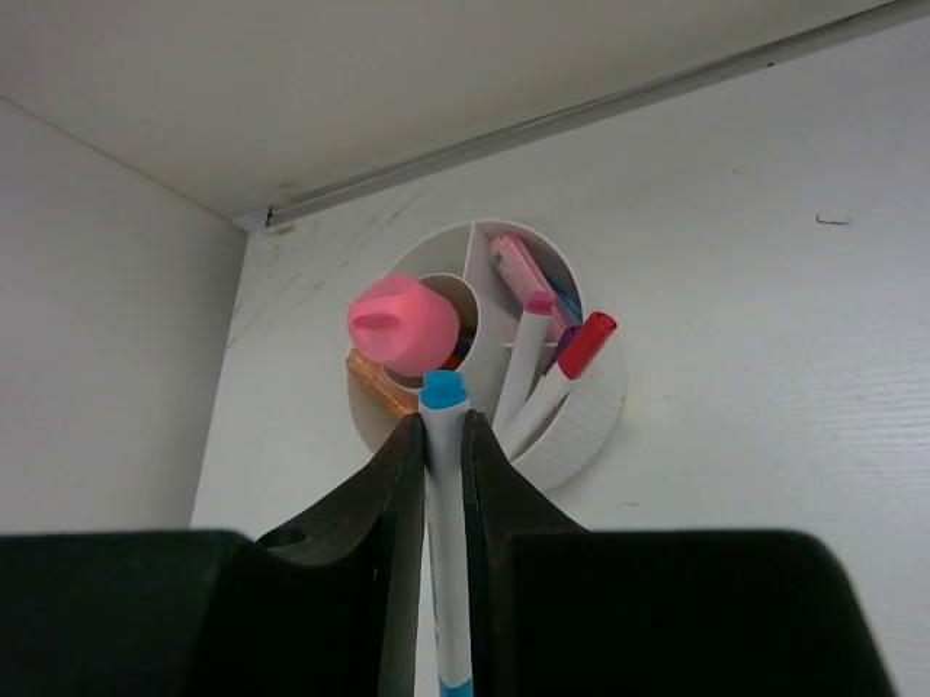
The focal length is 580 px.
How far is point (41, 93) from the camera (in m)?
0.470
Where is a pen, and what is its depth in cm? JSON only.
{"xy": [538, 312], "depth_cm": 25.7}
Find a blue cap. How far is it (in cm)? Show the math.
Position in the image: (443, 391)
Endpoints: (422, 389), (465, 389)
Size in the image = 465 - 422 = 43 px
Actual size ≈ 1.1 cm
Distance = focal length · actual size / size in the image = 580 · 1.1 / 43 = 14.8 cm
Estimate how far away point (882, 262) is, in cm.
29.6
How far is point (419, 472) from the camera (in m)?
0.114
